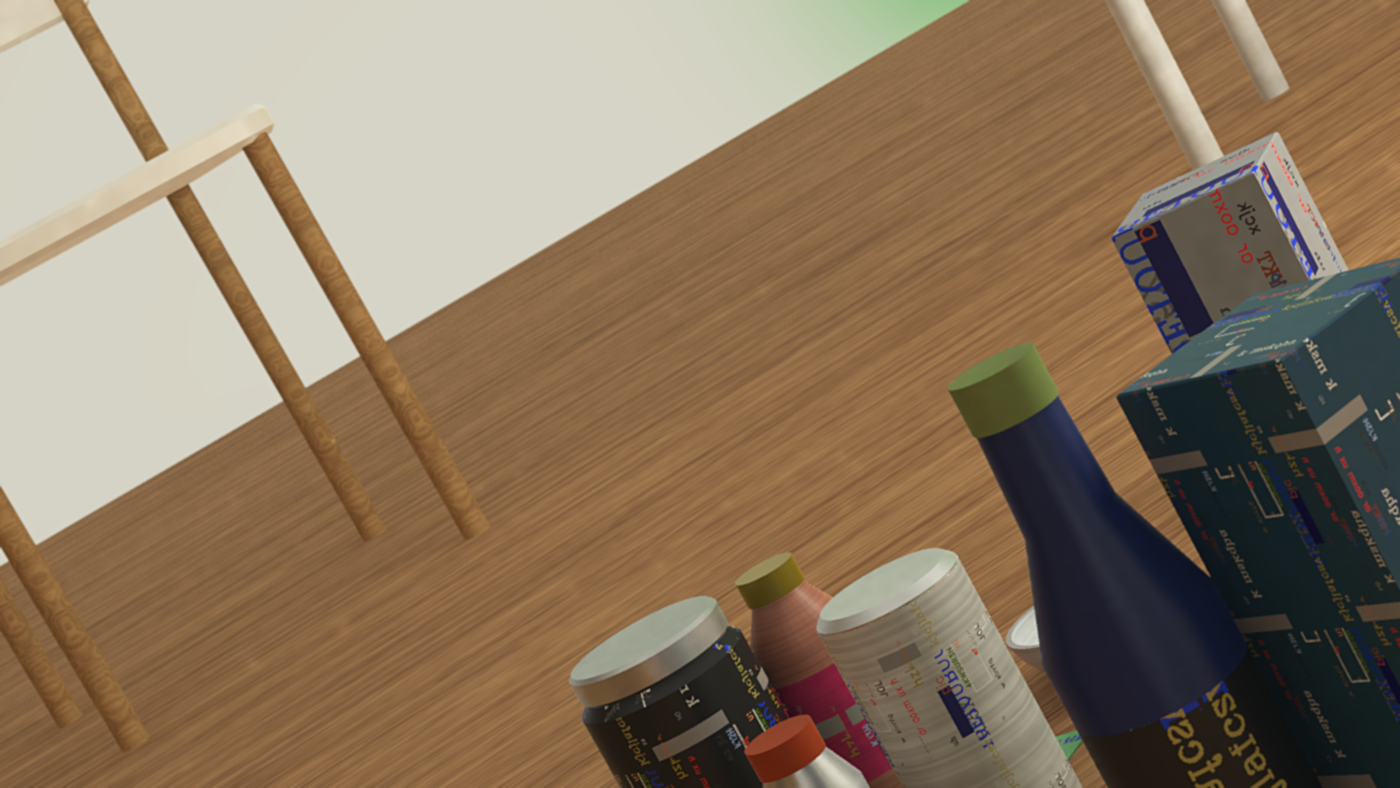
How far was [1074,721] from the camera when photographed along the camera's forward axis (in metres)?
0.87

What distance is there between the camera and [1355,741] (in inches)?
34.27

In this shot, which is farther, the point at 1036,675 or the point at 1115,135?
the point at 1115,135

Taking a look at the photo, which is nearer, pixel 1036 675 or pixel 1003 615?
pixel 1036 675

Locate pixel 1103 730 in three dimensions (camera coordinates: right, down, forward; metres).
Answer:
(0.125, 0.104, 0.861)

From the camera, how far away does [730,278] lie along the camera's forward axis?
3.58 meters

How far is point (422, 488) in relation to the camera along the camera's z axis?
3.21 metres

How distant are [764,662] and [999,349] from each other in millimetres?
941

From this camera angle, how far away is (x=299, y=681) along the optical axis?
242.1 cm

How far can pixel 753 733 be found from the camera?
1238 mm

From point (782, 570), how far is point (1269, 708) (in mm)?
444

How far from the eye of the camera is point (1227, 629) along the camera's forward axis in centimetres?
86.1

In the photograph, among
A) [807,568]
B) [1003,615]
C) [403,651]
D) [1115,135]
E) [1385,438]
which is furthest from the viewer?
[1115,135]

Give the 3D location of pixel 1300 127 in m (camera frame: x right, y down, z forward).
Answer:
(0.525, -0.233, 2.432)

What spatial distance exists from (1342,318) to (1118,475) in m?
0.82

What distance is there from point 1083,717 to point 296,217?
1.85 metres

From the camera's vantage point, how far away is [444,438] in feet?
11.66
